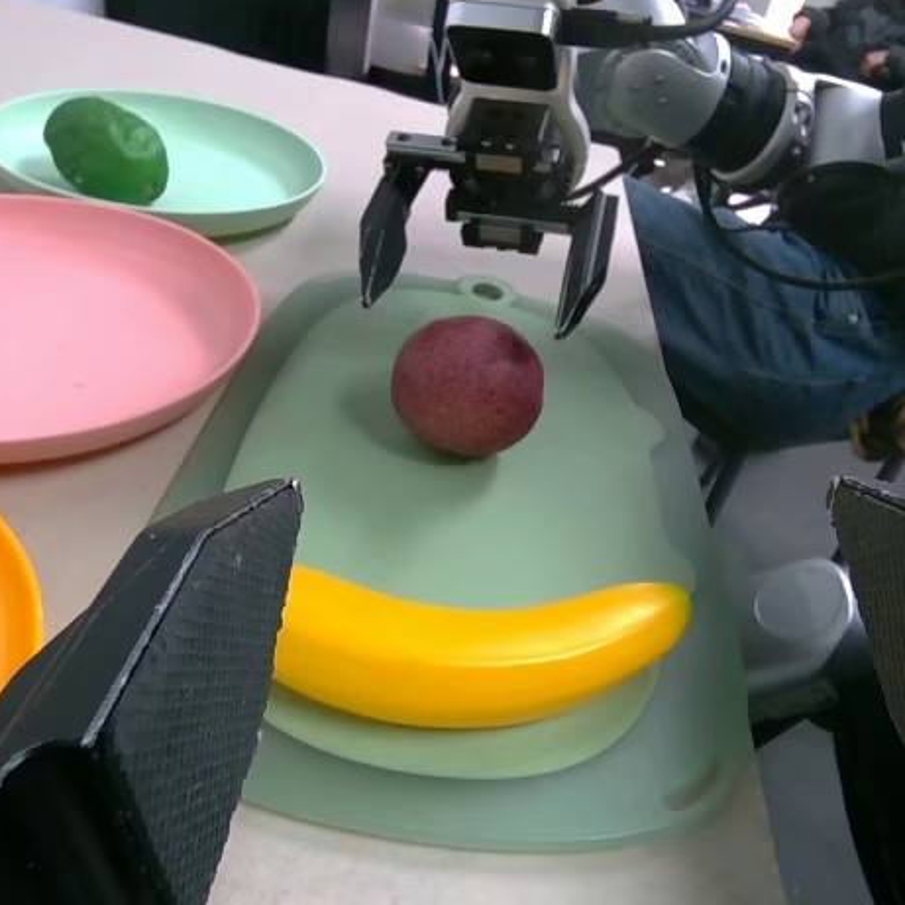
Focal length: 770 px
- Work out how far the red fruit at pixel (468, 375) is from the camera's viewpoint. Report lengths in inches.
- Roughly 11.8 inches.
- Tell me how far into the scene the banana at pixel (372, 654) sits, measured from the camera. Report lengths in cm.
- Roughly 20.6 centimeters.
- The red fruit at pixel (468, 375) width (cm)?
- Roughly 6.1 centimeters.
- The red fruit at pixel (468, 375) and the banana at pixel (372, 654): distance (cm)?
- Roughly 12.7 centimeters.
